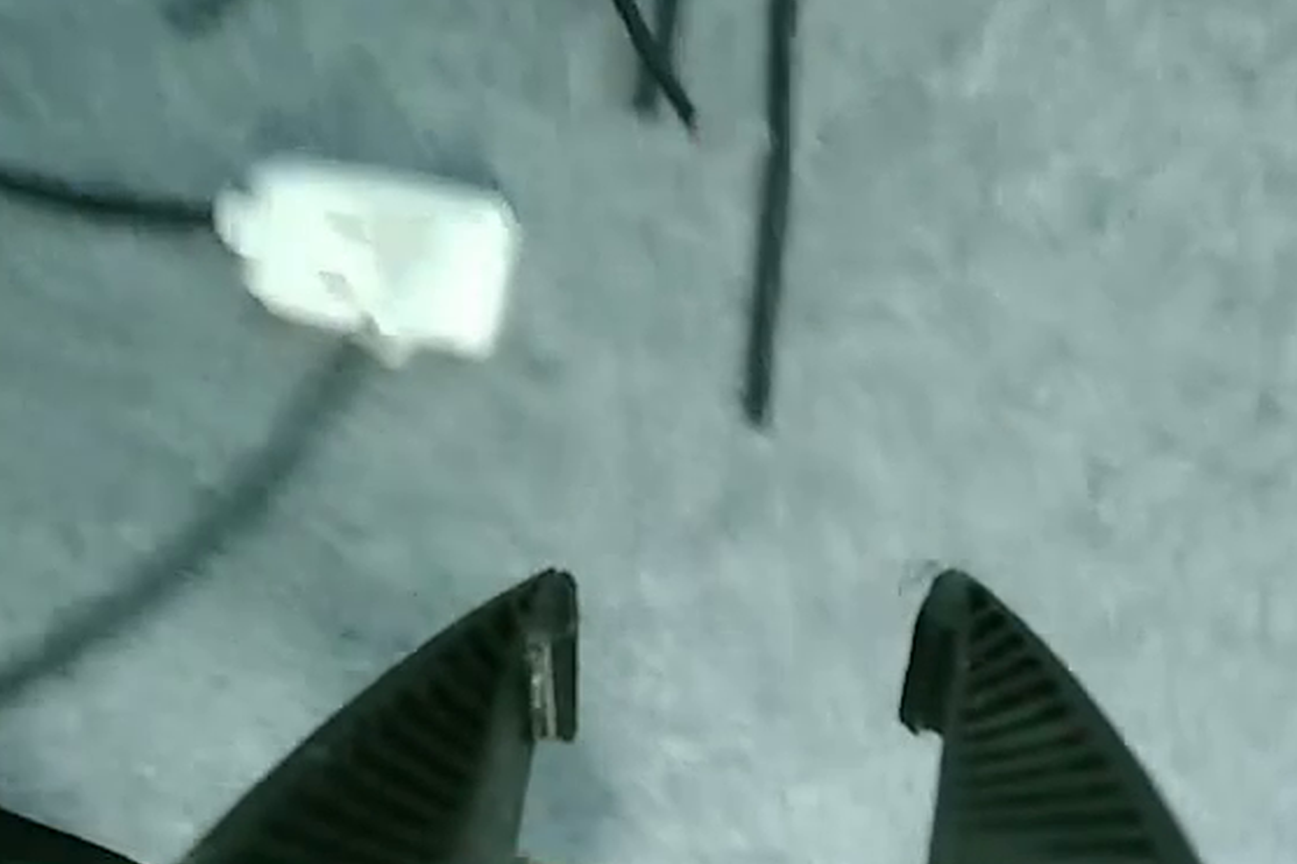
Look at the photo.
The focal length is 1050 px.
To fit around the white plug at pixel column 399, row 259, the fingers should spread 35 mm.
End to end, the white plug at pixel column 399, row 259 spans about 59 mm.
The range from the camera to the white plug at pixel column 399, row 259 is 210 mm.
